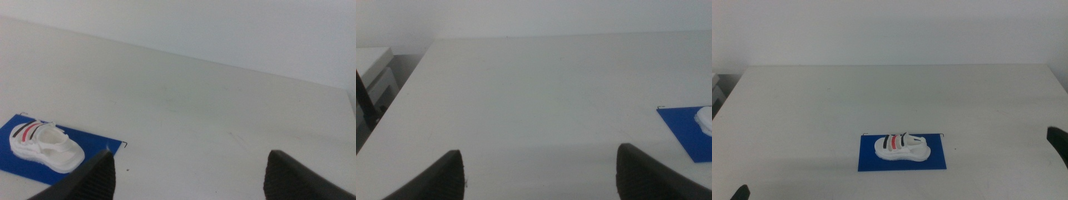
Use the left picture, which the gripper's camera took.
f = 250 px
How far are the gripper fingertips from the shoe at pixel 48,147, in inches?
Around 11.9 inches, I'd say.
